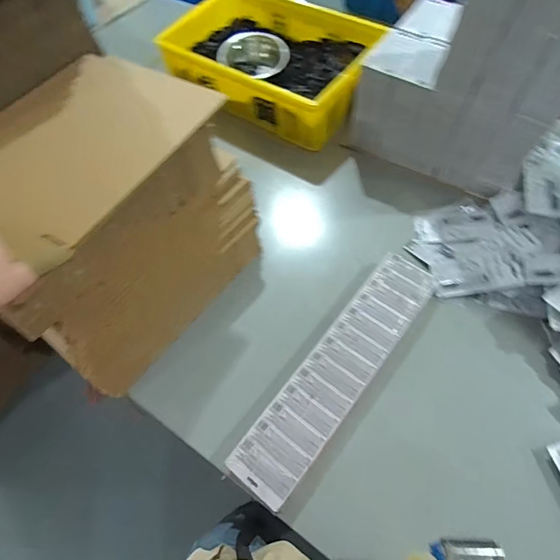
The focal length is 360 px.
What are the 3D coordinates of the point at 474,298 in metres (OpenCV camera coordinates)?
(0.397, 0.039, 0.720)

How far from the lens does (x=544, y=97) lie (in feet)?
2.05

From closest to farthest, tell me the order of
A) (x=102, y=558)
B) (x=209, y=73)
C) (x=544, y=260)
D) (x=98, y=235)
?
(x=98, y=235)
(x=544, y=260)
(x=209, y=73)
(x=102, y=558)

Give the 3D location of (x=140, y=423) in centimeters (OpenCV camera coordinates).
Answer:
(-55.8, 57.9, 141.2)

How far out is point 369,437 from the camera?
62.3 centimetres

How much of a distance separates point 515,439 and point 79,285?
29.77 inches

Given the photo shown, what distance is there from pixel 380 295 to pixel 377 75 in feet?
1.57

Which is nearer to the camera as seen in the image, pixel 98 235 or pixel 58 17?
pixel 98 235

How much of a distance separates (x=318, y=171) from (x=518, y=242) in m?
0.55

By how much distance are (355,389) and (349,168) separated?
1.839ft

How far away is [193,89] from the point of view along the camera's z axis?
0.60 meters

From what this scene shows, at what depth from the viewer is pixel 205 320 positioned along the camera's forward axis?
2.409 ft

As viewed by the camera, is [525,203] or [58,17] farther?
[525,203]

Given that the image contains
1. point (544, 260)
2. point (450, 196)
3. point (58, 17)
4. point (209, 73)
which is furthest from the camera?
point (209, 73)

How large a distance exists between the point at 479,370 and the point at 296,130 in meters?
0.69

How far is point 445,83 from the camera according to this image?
2.318 feet

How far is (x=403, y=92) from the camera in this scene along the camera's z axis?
76.5 cm

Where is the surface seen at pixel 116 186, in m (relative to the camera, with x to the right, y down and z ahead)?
(-0.241, -0.137, 0.543)

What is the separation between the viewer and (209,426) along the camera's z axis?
25.26 inches

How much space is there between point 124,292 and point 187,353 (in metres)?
0.17

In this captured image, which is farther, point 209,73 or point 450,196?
point 209,73

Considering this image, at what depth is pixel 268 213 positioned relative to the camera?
3.128 ft

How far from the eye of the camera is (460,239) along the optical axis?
763mm
